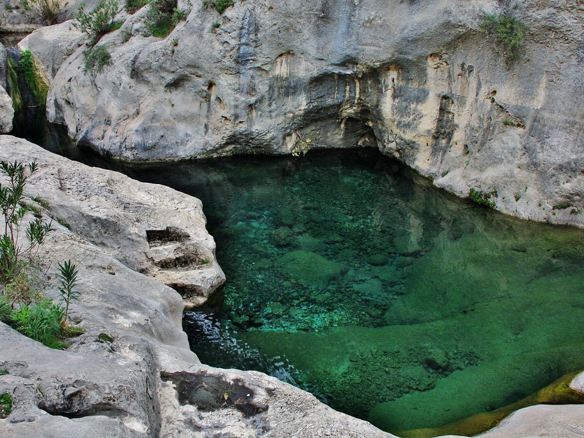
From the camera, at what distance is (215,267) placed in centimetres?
958

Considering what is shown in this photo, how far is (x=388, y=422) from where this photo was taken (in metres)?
6.76

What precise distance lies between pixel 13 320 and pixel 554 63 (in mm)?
10783

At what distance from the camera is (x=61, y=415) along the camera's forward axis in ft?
14.2

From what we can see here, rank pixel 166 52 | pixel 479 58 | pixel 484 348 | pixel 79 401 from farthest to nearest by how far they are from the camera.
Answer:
pixel 166 52
pixel 479 58
pixel 484 348
pixel 79 401

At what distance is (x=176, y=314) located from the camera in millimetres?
7675

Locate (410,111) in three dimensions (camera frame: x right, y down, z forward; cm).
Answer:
(306, -278, 1395)

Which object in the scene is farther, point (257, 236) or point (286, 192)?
point (286, 192)

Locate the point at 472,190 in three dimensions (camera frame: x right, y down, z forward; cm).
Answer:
(426, -68, 1282)

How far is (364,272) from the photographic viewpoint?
10143mm

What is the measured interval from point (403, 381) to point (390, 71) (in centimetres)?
895

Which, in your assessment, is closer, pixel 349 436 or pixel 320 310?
pixel 349 436

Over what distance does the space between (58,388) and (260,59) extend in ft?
39.9

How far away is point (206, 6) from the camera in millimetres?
15096

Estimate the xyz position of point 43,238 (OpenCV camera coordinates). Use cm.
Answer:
(-298, 23, 644)

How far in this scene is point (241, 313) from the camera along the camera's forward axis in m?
8.97

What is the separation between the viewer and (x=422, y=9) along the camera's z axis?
502 inches

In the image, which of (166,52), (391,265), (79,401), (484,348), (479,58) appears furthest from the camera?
(166,52)

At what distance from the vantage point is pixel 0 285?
5828mm

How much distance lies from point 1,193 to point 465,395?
6.19 metres

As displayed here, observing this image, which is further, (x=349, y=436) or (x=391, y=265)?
(x=391, y=265)

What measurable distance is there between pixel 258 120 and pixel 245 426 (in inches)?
459

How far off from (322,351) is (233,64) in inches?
384
